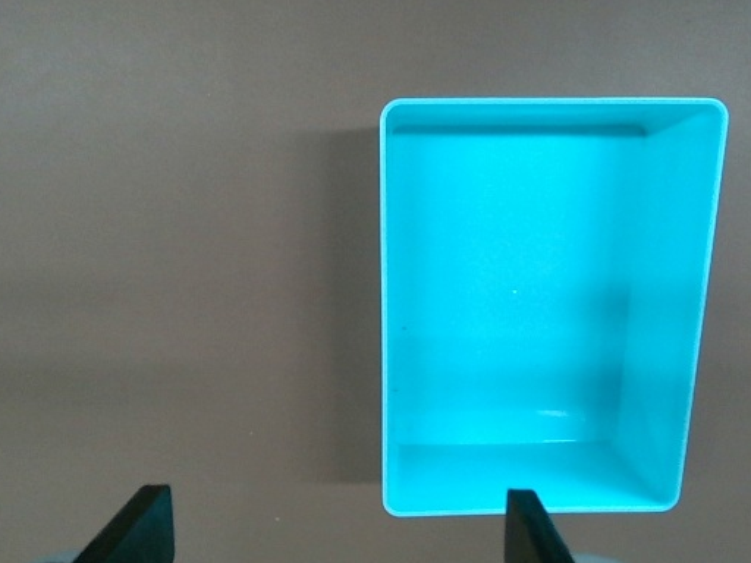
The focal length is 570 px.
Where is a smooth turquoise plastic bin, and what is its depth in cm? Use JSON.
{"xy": [549, 223], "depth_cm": 49.8}
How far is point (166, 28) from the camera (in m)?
0.460
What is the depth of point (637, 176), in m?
0.490
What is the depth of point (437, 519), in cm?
55.9
